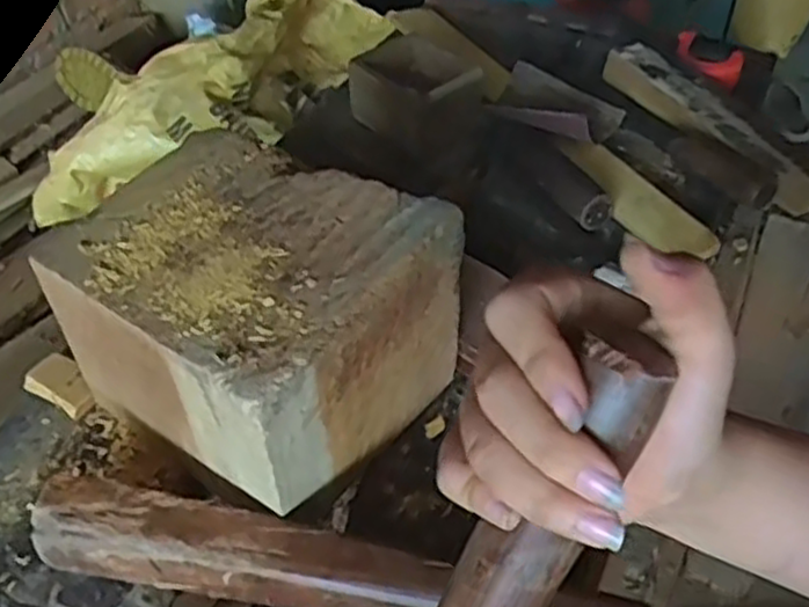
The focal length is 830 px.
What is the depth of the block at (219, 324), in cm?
49.7
